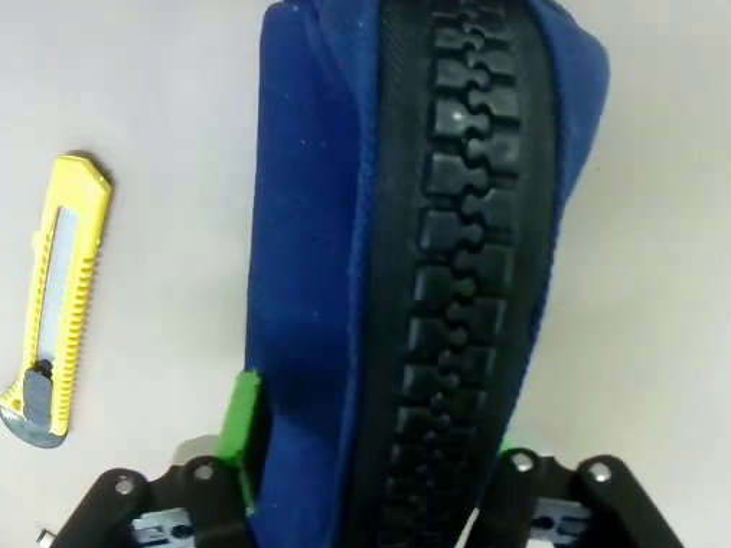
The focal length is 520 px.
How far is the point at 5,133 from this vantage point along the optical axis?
15.2cm

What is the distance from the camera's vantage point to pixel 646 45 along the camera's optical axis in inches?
5.53

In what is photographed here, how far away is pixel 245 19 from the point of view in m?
0.140

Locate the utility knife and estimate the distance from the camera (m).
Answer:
[58, 299], 0.175 m

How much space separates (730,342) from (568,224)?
0.105m

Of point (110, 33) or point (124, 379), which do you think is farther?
point (124, 379)

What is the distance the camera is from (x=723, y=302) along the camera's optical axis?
7.03 inches

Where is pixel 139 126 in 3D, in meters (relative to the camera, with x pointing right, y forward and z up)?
(-0.074, 0.153, 0.048)

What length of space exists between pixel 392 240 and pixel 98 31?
0.135 metres

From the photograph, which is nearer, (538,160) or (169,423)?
(538,160)

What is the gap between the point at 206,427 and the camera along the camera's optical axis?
0.203m

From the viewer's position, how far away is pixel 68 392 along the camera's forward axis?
0.193 metres

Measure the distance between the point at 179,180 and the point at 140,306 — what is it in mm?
52

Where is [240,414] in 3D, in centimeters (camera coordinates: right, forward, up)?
(-3.0, 11.9, -3.4)

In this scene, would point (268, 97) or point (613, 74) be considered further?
point (613, 74)

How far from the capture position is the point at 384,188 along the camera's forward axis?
7.0 cm

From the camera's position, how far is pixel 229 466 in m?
0.101

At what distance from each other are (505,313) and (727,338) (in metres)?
0.178

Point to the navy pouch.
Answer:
(335, 196)
